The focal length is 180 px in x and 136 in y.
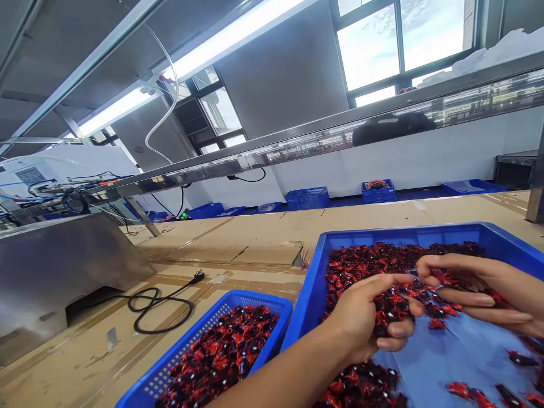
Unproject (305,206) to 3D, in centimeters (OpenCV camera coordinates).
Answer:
(54.6, 6.4, 280.2)

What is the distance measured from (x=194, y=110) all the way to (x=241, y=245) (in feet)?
10.785

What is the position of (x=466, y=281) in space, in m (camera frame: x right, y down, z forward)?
(0.237, 0.125, 0.185)

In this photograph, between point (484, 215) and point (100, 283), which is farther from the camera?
point (100, 283)

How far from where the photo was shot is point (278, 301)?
15.37 inches

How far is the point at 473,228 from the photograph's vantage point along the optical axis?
1.289 feet

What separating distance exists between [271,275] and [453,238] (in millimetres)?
561

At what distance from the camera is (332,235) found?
555mm

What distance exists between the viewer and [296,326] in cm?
28.2

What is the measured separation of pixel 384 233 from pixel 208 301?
0.604 m

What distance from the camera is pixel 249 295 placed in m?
0.443

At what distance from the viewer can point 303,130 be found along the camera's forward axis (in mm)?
248

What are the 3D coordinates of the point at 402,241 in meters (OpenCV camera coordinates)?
(0.390, 0.149, 0.481)

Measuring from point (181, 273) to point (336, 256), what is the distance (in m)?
0.670

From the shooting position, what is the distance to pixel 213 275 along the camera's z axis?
71.0 cm

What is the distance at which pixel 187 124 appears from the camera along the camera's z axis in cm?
346.0

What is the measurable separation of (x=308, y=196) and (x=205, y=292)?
2.391m

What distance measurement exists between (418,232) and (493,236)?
14.5 cm

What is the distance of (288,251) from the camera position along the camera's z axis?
2.369 feet
